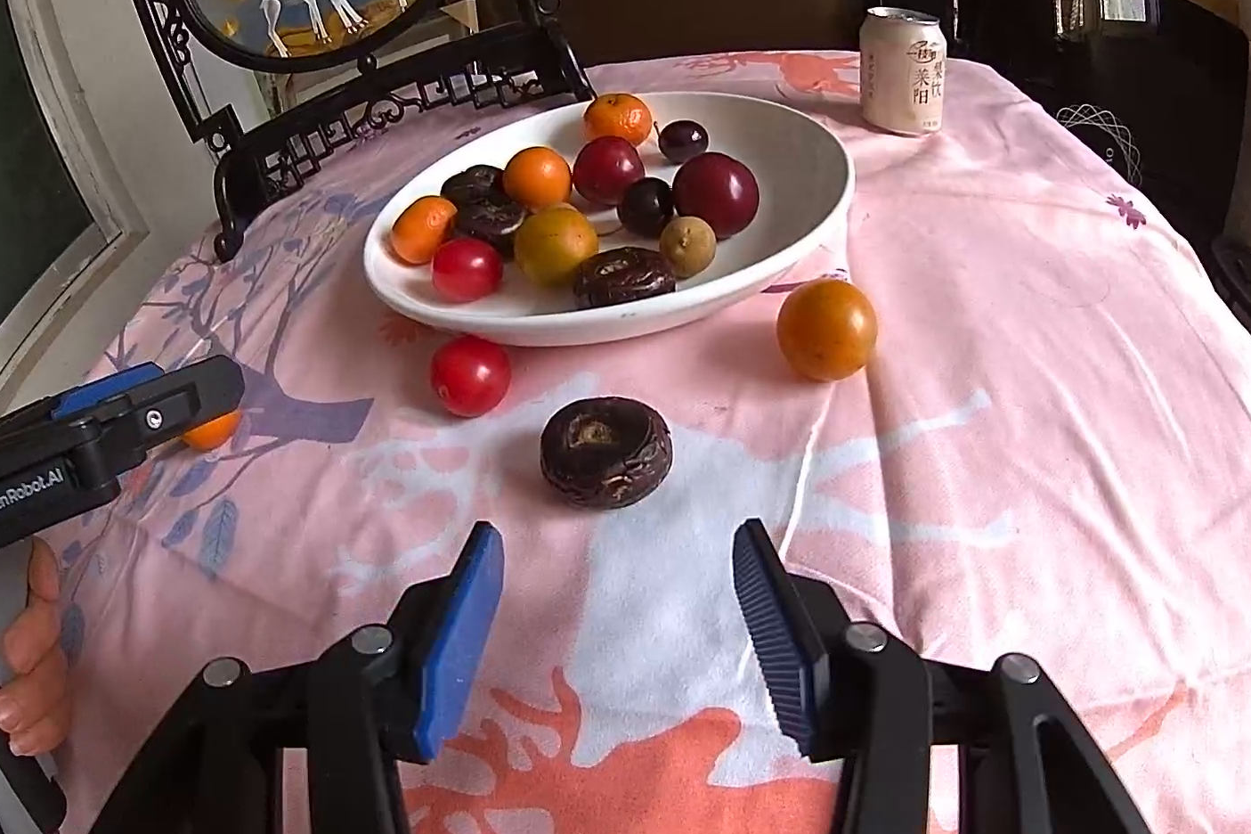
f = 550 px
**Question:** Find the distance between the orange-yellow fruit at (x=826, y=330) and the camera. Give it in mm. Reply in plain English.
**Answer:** Relative to the camera, the orange-yellow fruit at (x=826, y=330) sits at a depth of 174 millimetres.

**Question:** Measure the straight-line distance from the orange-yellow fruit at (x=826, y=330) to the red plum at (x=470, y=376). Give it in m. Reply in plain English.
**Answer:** The vector from the orange-yellow fruit at (x=826, y=330) to the red plum at (x=470, y=376) has a length of 0.128 metres.

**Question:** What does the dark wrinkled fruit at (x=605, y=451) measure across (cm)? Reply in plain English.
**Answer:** To grasp the dark wrinkled fruit at (x=605, y=451), the gripper must open about 4.1 centimetres.

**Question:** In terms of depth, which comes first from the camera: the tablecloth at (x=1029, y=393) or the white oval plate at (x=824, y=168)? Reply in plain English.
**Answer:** Of the tablecloth at (x=1029, y=393) and the white oval plate at (x=824, y=168), the one in front from the camera's view is the tablecloth.

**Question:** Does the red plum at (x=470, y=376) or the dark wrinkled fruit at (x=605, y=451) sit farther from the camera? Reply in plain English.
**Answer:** Checking the red plum at (x=470, y=376) against the dark wrinkled fruit at (x=605, y=451), the farther from the camera turns out to be the red plum.

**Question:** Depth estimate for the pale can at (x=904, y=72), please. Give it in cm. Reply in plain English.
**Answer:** From the lens, the pale can at (x=904, y=72) is about 29.1 centimetres away.

